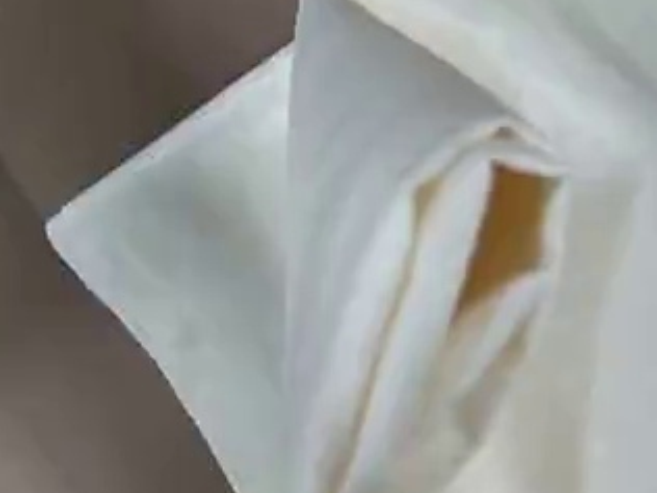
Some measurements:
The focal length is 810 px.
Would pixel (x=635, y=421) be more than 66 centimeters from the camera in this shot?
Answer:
no
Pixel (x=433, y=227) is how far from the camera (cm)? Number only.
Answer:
14.3
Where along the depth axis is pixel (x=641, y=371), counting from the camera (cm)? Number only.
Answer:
30.0
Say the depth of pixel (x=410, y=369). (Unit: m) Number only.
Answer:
0.142
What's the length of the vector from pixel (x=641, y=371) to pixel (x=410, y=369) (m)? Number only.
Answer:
0.191
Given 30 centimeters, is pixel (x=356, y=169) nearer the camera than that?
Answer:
yes
